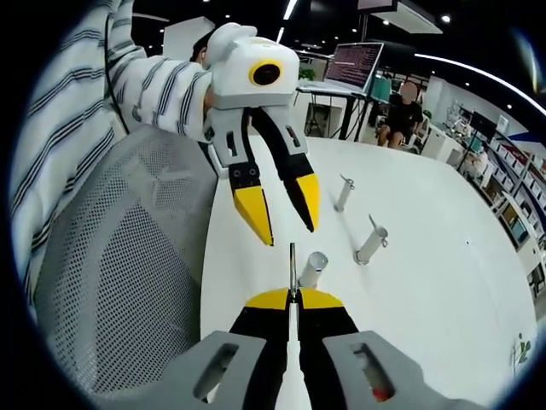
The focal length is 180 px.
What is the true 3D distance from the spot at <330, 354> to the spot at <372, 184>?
0.417 metres
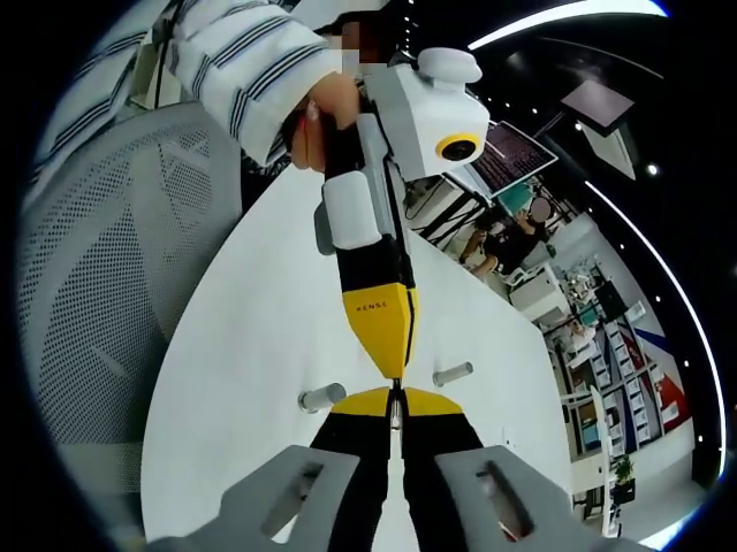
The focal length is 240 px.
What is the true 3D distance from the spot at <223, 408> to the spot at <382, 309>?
0.188 metres
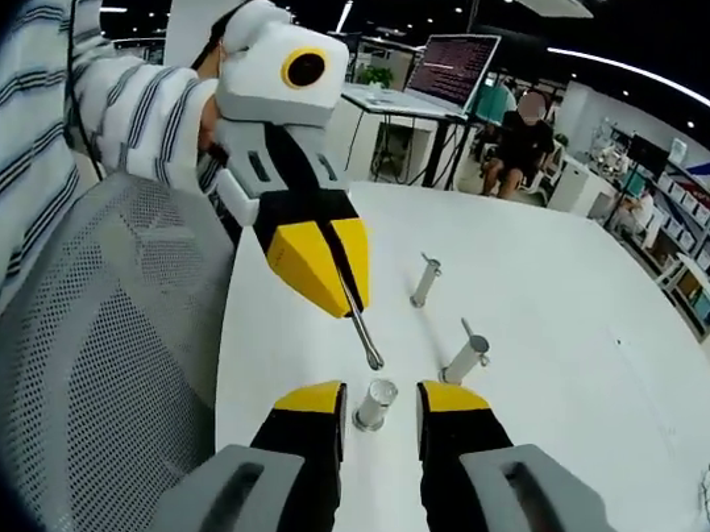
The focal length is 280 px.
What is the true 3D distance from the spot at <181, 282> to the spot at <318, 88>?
0.237 metres
